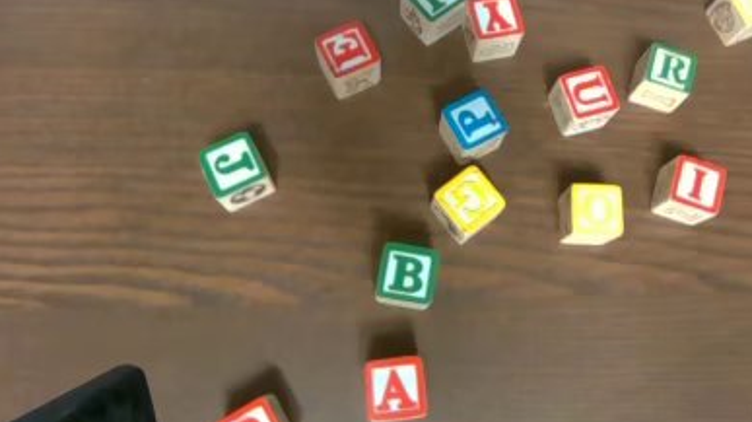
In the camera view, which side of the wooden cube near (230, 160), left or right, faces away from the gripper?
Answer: left
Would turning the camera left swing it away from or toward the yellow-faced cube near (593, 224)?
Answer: away from
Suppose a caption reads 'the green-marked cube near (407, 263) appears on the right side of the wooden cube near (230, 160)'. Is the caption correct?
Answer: yes
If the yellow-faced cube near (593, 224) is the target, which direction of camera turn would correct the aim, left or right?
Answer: right
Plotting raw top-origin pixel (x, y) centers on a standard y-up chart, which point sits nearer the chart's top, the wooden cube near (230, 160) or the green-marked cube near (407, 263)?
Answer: the green-marked cube
